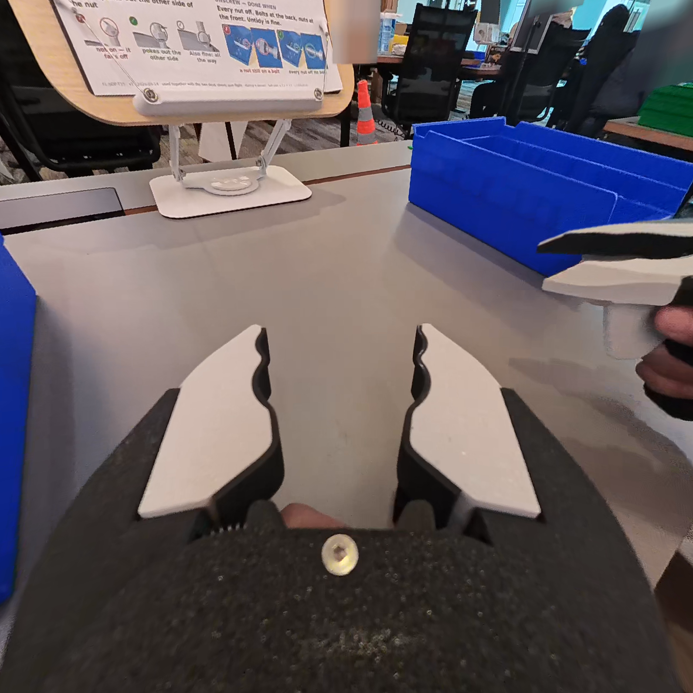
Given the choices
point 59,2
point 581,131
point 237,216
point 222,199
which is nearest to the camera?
point 59,2

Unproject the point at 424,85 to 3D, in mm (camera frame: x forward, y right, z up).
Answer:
(2341, 599, 2043)

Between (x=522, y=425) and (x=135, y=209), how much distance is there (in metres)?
0.533

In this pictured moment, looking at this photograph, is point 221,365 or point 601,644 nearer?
point 601,644

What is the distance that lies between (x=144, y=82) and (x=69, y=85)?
6.3cm

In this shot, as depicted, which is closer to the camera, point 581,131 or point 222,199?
point 222,199

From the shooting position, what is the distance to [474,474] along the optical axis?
0.216 ft

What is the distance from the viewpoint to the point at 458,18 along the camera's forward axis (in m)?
2.043

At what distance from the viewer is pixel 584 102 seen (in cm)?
167.7

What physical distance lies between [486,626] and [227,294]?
309mm

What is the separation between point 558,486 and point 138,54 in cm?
46.2

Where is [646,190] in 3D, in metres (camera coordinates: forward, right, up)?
(0.397, 0.394, 0.205)

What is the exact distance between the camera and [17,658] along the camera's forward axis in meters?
0.041

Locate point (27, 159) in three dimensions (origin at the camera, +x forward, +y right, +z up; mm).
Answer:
(1708, -1845, 1083)

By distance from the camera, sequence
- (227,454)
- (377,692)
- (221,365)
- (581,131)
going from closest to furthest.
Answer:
1. (377,692)
2. (227,454)
3. (221,365)
4. (581,131)

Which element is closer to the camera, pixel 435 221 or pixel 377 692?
pixel 377 692

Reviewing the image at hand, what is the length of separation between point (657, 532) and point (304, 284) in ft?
1.053

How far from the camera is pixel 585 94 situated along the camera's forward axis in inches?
65.75

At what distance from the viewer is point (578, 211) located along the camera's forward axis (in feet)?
0.987

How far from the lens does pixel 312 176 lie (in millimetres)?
545

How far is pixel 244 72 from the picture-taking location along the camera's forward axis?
0.341 meters

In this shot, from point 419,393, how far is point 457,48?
122.86 inches

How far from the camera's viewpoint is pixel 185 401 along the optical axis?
0.275 ft
